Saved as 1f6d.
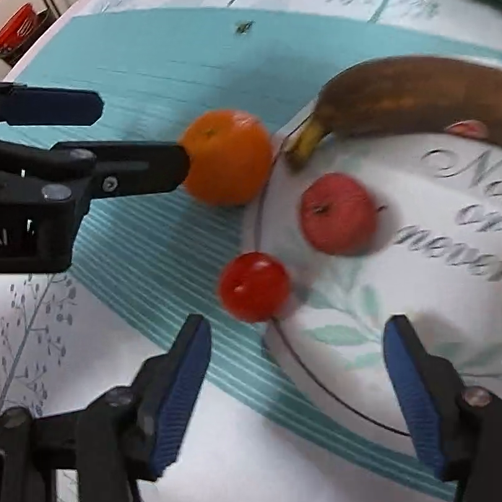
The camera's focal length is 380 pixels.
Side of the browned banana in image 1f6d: right.
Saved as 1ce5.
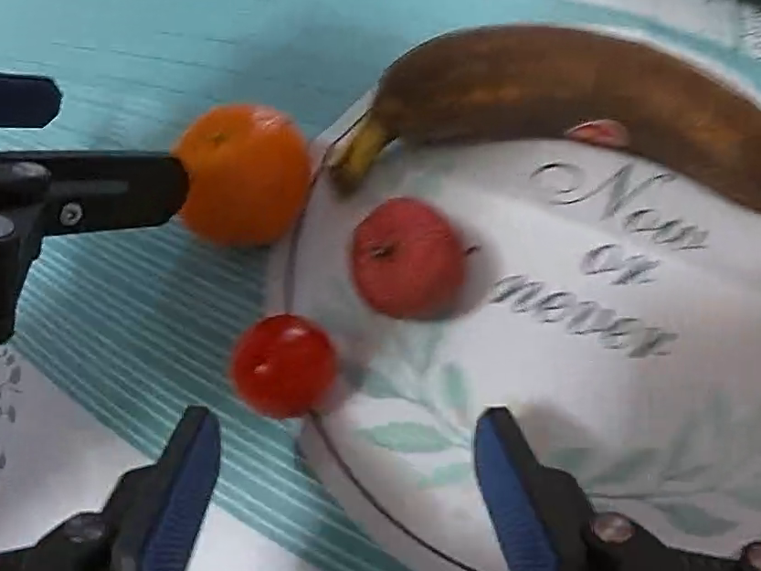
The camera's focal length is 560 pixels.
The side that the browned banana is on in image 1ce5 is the right.
